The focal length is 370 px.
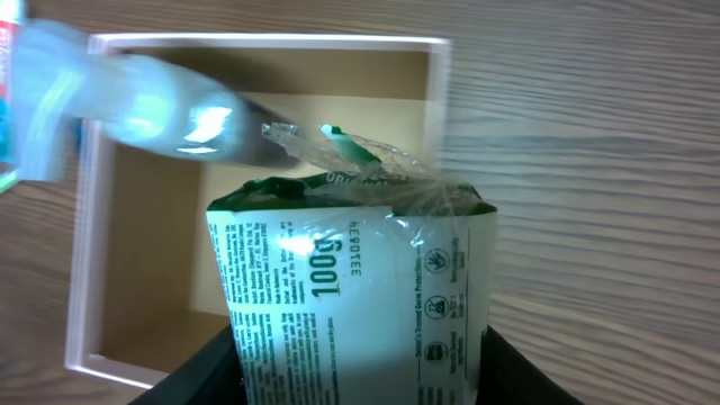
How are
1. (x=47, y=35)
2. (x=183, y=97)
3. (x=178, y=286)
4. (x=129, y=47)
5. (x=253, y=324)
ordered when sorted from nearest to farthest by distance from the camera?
(x=253, y=324) < (x=47, y=35) < (x=183, y=97) < (x=129, y=47) < (x=178, y=286)

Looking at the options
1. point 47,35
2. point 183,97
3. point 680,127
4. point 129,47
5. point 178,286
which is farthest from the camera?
point 178,286

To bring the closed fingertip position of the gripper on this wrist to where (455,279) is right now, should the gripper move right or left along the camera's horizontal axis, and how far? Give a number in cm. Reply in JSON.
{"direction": "right", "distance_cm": 1.8}

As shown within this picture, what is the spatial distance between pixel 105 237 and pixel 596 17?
336mm

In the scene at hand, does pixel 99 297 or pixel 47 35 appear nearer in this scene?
pixel 47 35

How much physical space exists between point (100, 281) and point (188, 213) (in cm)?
8.6

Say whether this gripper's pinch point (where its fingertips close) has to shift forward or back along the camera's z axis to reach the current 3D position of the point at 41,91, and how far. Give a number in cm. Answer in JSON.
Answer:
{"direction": "forward", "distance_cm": 3.1}

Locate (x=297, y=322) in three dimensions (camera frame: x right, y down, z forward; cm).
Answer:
(-1.1, 2.3, 6.8)

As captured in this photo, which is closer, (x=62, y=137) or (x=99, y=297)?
(x=62, y=137)

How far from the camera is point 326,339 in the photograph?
68 millimetres

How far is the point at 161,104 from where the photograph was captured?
16.4cm

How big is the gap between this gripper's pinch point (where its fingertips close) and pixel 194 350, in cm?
18.0

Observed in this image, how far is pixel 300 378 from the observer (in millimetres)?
70

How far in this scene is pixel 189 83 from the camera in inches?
6.80

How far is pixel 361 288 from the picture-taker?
0.216ft

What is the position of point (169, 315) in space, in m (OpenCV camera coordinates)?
(-0.142, 0.087, 0.274)

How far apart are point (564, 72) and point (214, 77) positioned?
0.236 metres

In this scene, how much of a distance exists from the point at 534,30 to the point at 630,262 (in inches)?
6.55

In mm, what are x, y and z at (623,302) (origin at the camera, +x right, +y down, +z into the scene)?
(175, 66, 237)

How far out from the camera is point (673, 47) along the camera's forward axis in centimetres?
22.9

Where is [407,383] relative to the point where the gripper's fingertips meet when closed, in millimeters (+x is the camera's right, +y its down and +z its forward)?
(10, 0, -26)

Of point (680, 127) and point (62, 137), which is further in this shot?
point (680, 127)

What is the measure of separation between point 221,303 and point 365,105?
196 millimetres

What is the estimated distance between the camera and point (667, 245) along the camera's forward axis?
231 millimetres

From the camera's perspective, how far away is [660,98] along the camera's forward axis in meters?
0.231

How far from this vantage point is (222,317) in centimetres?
29.3
